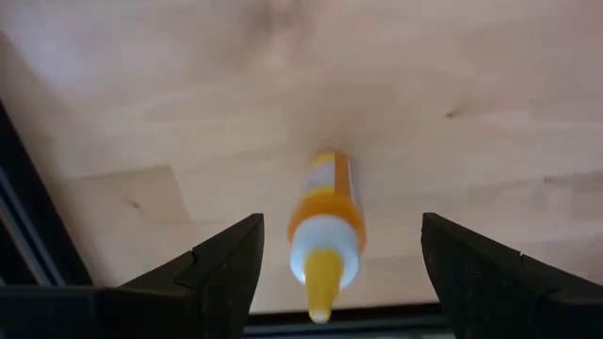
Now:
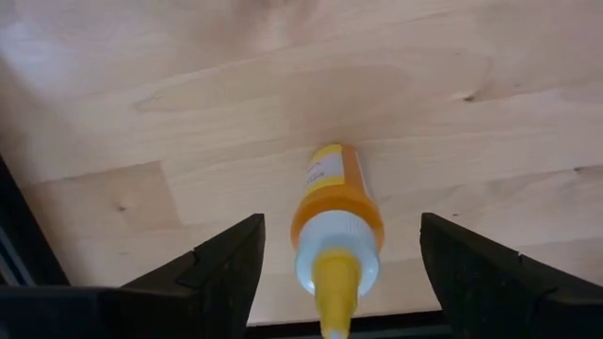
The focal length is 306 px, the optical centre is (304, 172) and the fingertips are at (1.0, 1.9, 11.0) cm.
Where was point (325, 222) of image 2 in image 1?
[315, 225]
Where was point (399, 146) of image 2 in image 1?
[388, 154]
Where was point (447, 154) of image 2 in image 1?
[430, 163]
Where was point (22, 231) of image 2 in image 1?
[46, 223]
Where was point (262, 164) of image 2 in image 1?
[263, 168]
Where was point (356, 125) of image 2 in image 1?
[349, 135]
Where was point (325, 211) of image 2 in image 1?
[316, 215]
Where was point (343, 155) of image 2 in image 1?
[335, 165]
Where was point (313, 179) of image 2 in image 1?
[308, 185]
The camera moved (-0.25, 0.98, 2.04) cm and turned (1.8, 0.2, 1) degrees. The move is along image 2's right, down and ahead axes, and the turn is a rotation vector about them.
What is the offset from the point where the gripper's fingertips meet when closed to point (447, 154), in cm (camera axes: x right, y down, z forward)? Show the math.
Same point in image 1: (430, 163)
Lens distortion: small
With the camera's turn undone = (430, 163) rotated by (-1.8, -0.2, -1) degrees = (429, 170)
Disparity in x = 429 - 447 = -18 px
Pixels from centre = 429 - 304 = 125 px
Depth = (focal length * move right - pixels from centre * move ahead) / disparity = (306 * (-0.25) - 125 * 2.04) / (-18) = (-76.5 - 255) / (-18) = -331.5 / (-18) = 18.4 cm
Right of the camera = (x - centre x) * depth / focal length = (447 - 304) * 18.4 / 306 = 8.6 cm
Down from the camera = (y - centre y) * depth / focal length = (154 - 172) * 18.4 / 306 = -1.1 cm
From the fingertips = (right, down, depth) - fingertips = (8.6, -1.1, 18.4) - (1.0, 1.9, 11.0) = (7.6, -3.0, 7.4) cm
Between the fingers? no
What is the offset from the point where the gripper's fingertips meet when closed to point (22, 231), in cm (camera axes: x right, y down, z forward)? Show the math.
Same point in image 1: (46, 223)
Lens distortion: small
With the camera's turn undone = (46, 223) rotated by (-1.8, -0.2, -1) degrees = (44, 238)
Disparity in x = 44 - 22 = 22 px
Pixels from centre = 44 - 304 = -260 px
Depth = (focal length * move right - pixels from centre * move ahead) / disparity = (306 * (-0.25) - (-260) * 2.04) / 22 = (-76.5 - (-530.4)) / 22 = 453.9 / 22 = 20.6 cm
Right of the camera ≈ -19.2 cm
Down from the camera ≈ 4.0 cm
From the fingertips = (right, down, depth) - fingertips = (-19.2, 4.0, 20.6) - (1.0, 1.9, 11.0) = (-20.2, 2.1, 9.6) cm
Between the fingers? no
